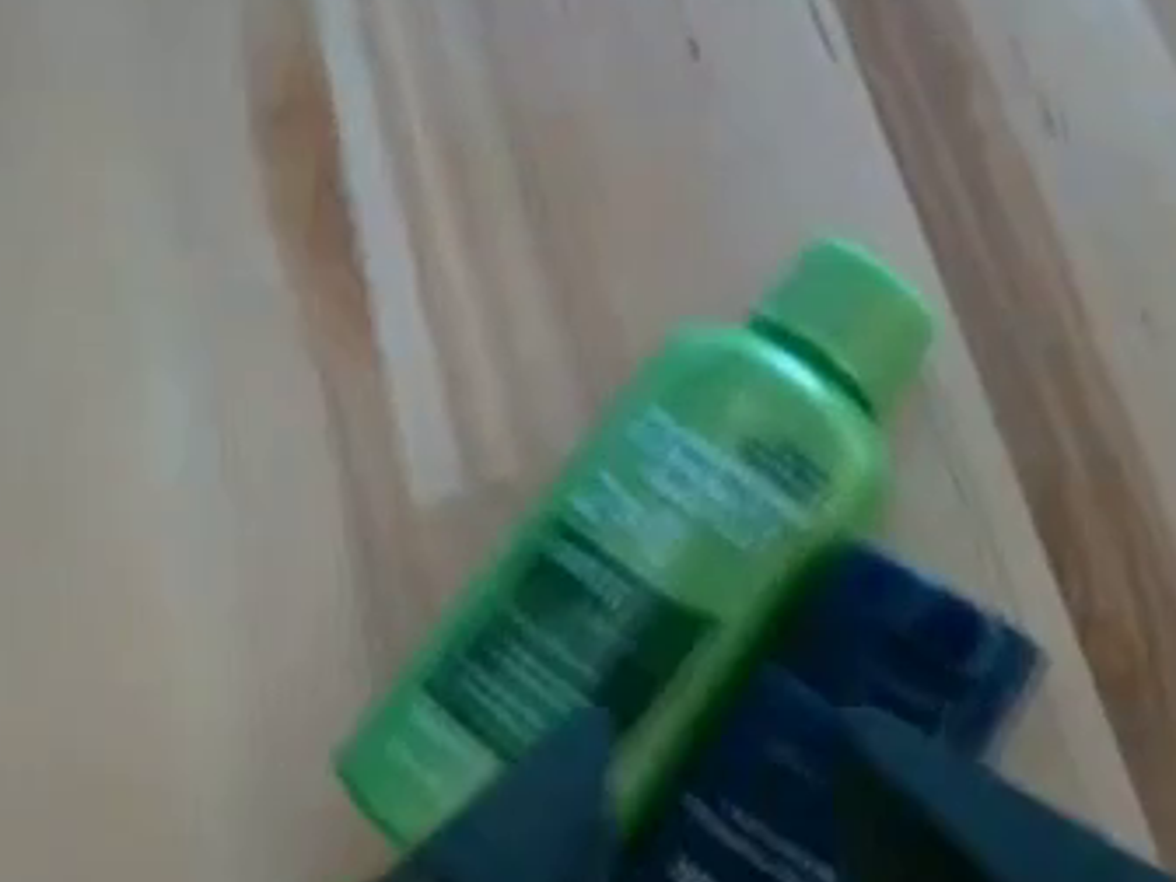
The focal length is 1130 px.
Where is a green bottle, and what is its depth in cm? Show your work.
Position in the image: (722, 481)
Opposite edges: (555, 487), (755, 645)
Size in pixels = √((755 - 555)² + (645 - 487)²) = 255 px
Physical size ≈ 3.3 cm
Depth = focal length · physical size / size in pixels = 1130 · 3.3 / 255 = 14.6 cm
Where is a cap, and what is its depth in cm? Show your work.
Position in the image: (838, 302)
Opposite edges: (789, 268), (919, 369)
Size in pixels = √((919 - 789)² + (369 - 268)²) = 165 px
Physical size ≈ 2.1 cm
Depth = focal length · physical size / size in pixels = 1130 · 2.1 / 165 = 14.4 cm
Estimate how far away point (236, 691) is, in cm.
17.3
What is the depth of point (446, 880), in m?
0.07
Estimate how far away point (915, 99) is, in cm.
17.4
